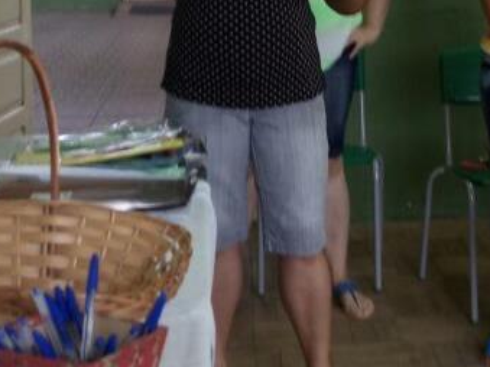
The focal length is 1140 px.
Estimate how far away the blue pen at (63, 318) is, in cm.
95.8
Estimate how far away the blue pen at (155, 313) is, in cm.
100.9
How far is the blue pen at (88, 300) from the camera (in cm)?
95.6
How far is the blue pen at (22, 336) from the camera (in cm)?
94.6
